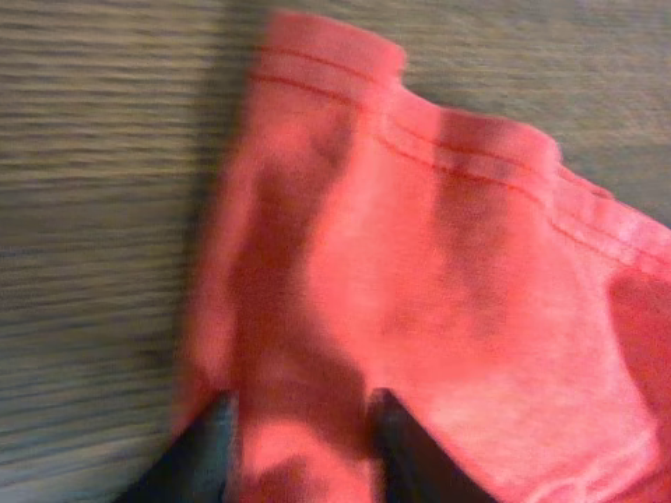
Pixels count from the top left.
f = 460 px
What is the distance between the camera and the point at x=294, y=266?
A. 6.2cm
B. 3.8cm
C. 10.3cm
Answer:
C. 10.3cm
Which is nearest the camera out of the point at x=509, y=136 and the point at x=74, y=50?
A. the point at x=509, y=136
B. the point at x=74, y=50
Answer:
B. the point at x=74, y=50
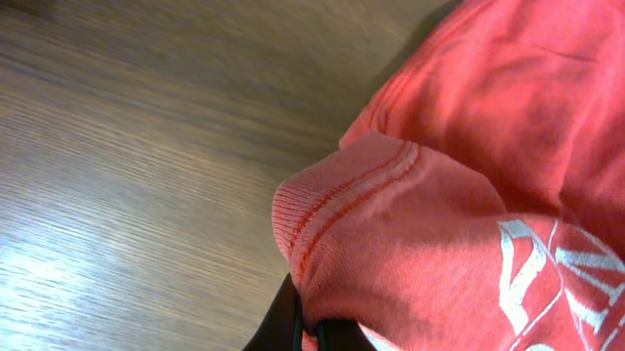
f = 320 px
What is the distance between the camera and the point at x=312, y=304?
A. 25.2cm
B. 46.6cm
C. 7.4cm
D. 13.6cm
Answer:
C. 7.4cm
